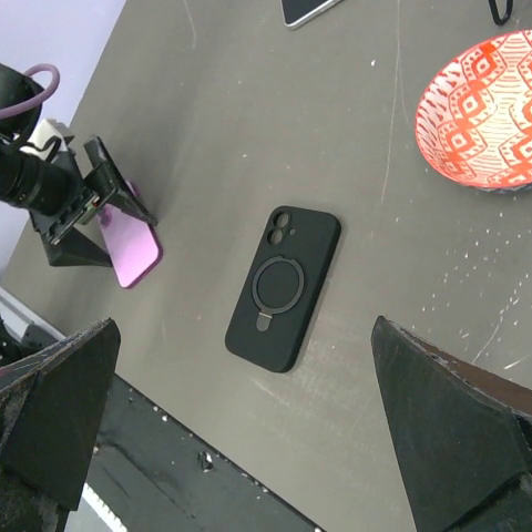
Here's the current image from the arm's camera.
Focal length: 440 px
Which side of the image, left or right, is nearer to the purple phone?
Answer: Left.
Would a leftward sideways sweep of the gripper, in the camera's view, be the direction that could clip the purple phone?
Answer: Yes.
